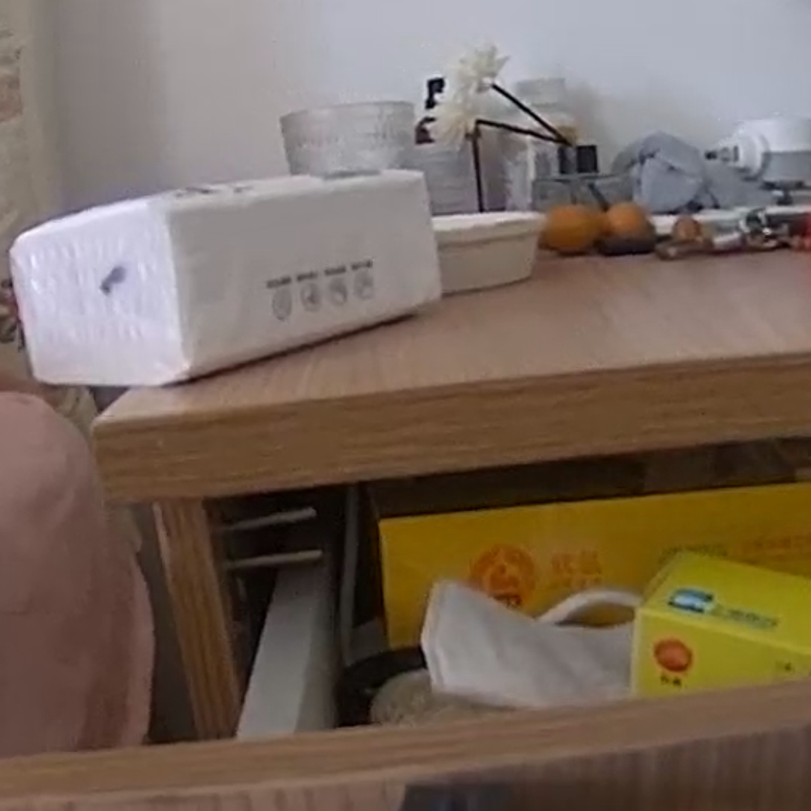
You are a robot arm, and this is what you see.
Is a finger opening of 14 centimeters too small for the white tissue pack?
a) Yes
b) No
b
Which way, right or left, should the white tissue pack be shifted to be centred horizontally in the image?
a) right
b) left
a
